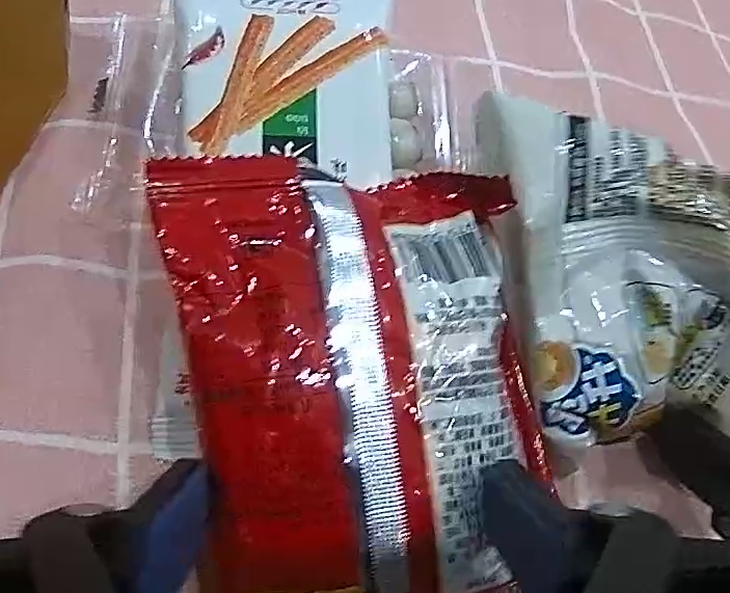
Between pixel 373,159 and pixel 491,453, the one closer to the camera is pixel 491,453.
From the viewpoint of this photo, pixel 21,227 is 19 cm away.
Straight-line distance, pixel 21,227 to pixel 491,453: 13 cm.
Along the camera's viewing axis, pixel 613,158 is 18 cm out.
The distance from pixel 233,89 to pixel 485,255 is 8 cm.
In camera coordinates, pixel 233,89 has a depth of 19 cm.
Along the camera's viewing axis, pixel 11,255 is 19 cm out.
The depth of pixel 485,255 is 18 cm.
